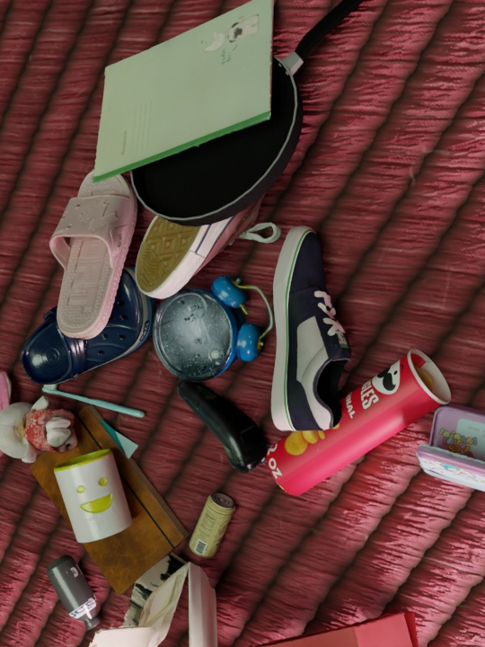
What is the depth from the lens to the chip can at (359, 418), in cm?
94.6
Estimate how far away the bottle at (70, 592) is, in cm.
121.2
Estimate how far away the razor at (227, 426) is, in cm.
105.3
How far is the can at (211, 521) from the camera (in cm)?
108.0
